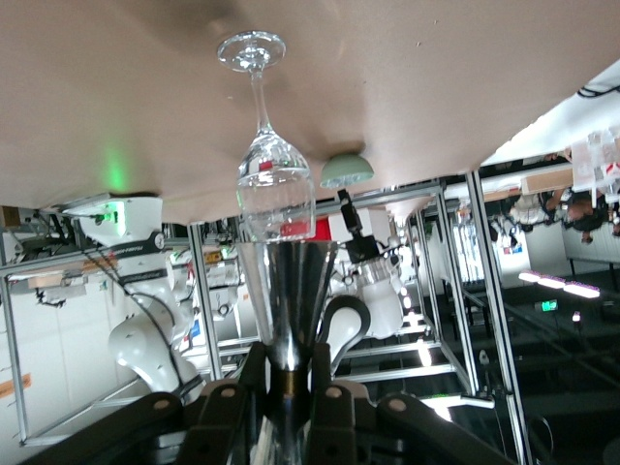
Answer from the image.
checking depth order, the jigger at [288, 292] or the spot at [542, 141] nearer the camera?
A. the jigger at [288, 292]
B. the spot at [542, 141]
A. the jigger at [288, 292]
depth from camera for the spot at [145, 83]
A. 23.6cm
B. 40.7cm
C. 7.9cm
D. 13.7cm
B. 40.7cm
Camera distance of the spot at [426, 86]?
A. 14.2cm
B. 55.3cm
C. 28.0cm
B. 55.3cm
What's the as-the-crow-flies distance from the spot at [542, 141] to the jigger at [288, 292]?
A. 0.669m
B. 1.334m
B. 1.334m
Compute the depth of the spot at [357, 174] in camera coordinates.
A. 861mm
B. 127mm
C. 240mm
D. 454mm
A. 861mm
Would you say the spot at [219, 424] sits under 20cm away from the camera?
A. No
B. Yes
B. Yes
